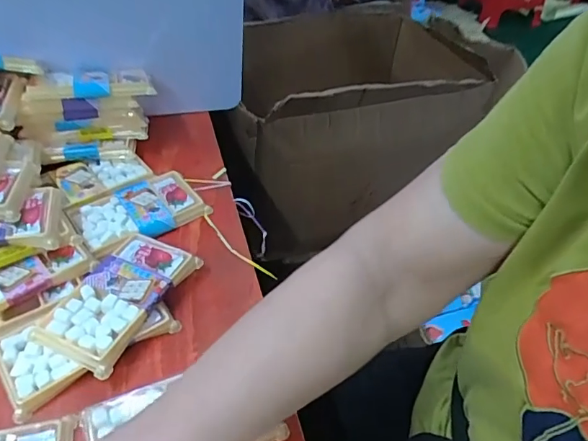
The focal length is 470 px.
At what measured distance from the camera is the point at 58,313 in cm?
39.4

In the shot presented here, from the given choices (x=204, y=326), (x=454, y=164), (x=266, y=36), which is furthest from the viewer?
(x=266, y=36)

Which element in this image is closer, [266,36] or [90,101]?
[90,101]

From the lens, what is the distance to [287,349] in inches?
11.30

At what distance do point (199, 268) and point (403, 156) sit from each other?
1.819 ft

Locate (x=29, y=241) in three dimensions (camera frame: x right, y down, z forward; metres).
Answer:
(-0.237, 0.019, 0.426)

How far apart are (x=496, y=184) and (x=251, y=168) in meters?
0.573

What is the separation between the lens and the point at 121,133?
1.882 ft

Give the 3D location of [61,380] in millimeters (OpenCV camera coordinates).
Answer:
(-182, 125, 371)

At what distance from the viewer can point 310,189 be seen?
0.873m

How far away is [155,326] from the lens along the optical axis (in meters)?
0.407

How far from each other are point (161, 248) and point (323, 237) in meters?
0.545

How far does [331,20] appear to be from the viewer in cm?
100.8

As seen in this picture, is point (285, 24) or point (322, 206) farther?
point (285, 24)

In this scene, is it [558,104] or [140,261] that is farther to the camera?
[140,261]

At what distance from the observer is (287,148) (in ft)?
2.611

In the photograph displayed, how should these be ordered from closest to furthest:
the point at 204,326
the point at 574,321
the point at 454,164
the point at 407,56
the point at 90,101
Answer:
the point at 574,321
the point at 454,164
the point at 204,326
the point at 90,101
the point at 407,56

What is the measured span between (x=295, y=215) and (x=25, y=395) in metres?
0.601

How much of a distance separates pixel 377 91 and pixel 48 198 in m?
0.537

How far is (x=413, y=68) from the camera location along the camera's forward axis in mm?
1180

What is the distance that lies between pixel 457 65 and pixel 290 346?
1.086 m

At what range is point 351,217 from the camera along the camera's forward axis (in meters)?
0.953

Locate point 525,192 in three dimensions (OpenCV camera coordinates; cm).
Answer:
(12.0, -1.5, 24.5)
